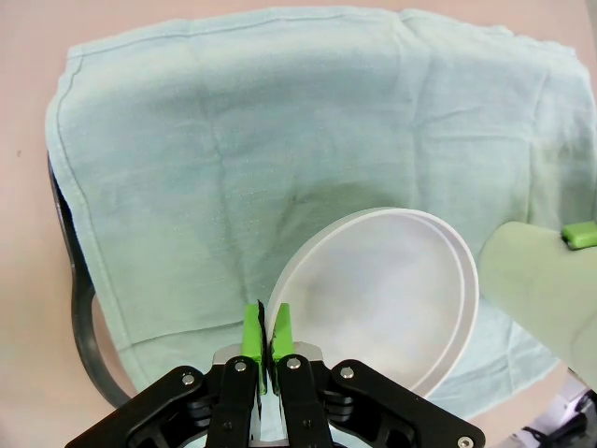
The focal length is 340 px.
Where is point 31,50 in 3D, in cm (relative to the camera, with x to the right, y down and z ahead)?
(-16.2, -10.7, 14.0)

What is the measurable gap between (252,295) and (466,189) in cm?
15.6

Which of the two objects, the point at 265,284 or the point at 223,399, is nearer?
the point at 223,399

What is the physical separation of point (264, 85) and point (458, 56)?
11.8 cm

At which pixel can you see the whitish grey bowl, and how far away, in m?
(378, 299), 0.185 m

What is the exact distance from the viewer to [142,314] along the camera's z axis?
0.177 m

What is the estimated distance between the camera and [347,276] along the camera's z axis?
0.178m

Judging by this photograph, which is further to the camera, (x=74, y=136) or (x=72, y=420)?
(x=72, y=420)

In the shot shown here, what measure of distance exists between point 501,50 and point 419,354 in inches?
8.11

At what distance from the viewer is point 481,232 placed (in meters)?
0.221

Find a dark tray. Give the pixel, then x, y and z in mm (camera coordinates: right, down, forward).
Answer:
(79, 319), at (-120, 52, 154)

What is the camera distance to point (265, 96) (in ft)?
0.541

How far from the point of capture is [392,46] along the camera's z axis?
16.6 cm

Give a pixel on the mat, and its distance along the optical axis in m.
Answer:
(234, 140), 0.171 m

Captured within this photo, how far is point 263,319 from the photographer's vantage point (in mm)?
145

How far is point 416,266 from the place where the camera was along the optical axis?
0.590 feet

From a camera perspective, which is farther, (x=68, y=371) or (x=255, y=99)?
(x=68, y=371)

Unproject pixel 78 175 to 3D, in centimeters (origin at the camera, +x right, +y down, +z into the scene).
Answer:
(-11.1, -2.5, 14.5)

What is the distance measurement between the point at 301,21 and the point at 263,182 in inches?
3.78

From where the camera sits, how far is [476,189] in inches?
8.37
